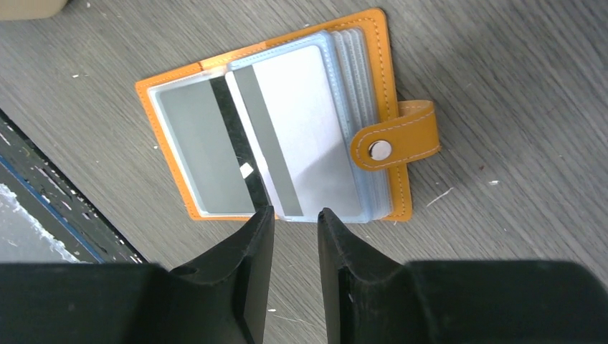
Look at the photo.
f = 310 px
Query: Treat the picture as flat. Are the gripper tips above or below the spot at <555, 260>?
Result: above
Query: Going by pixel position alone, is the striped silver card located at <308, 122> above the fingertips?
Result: yes
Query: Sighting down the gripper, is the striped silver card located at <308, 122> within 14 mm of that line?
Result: no
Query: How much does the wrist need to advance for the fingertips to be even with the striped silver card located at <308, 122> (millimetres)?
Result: 32 mm
